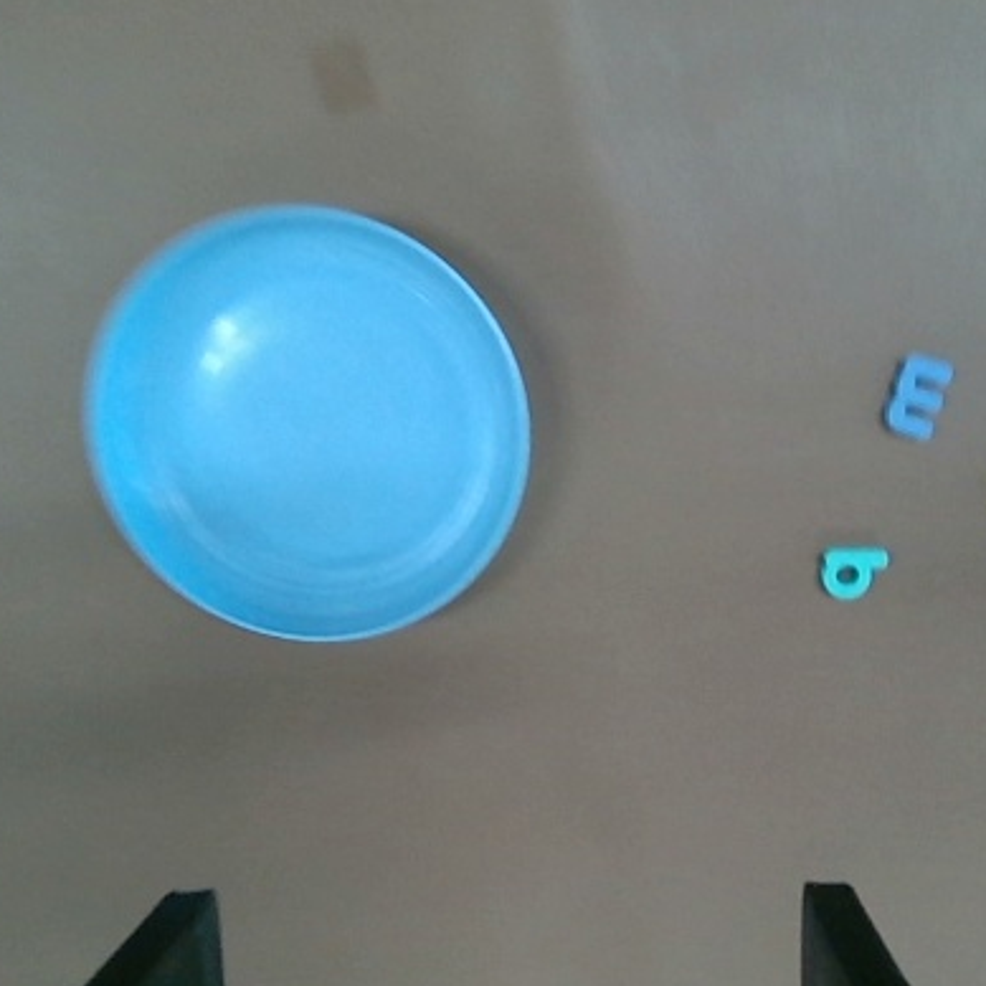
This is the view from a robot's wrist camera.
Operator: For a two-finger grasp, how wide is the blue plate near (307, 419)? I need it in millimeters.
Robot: It's about 197 millimeters across.
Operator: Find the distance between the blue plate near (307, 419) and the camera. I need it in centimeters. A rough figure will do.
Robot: About 46 centimeters.
